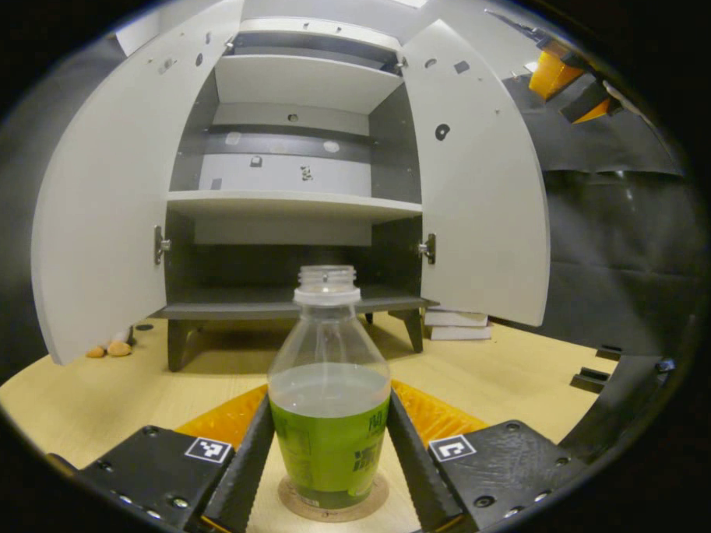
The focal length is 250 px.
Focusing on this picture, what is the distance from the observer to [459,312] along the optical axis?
539mm

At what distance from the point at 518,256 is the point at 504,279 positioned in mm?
41

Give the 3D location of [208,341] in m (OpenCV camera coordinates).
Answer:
(-0.336, 0.196, 0.477)

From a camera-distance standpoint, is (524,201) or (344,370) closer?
(344,370)

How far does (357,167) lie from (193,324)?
624 millimetres

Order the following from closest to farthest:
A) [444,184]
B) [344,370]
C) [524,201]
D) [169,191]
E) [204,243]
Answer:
1. [344,370]
2. [524,201]
3. [169,191]
4. [444,184]
5. [204,243]

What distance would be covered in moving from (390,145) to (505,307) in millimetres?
504

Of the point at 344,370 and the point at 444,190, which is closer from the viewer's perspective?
the point at 344,370

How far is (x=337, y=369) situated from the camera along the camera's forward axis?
0.327 feet

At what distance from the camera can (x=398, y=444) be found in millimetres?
89

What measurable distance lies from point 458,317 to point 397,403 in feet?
1.594

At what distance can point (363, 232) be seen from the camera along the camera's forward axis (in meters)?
0.667

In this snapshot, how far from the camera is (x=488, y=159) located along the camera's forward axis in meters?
0.291

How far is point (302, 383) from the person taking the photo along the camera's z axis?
0.096 metres

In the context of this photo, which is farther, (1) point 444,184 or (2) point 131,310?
(1) point 444,184

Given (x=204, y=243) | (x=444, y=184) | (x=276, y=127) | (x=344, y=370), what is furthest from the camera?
(x=276, y=127)

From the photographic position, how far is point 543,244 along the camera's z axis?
232mm

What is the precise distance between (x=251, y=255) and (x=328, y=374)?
52.4cm

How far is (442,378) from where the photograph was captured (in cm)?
37.2

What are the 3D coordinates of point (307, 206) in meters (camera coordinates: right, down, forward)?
(-0.082, -0.118, 0.413)

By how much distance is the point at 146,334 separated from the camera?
445mm

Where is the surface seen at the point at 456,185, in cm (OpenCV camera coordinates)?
(16.6, -14.8, 36.1)

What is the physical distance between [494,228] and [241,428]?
0.357m
